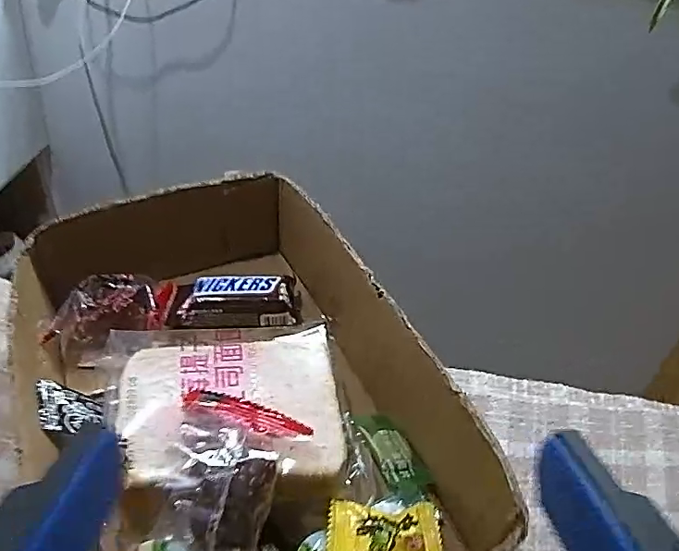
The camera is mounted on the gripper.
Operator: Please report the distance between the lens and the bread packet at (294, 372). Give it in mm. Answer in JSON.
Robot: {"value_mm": 257}
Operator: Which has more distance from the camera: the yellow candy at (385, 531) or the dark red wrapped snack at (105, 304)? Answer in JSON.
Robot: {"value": "dark red wrapped snack"}
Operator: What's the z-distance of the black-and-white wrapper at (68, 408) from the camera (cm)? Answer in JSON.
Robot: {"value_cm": 23.8}
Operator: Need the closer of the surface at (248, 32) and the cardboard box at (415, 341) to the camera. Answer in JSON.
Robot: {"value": "cardboard box at (415, 341)"}
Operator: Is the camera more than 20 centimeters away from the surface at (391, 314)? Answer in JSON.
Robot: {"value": true}
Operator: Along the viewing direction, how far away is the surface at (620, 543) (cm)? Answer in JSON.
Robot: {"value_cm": 7.4}
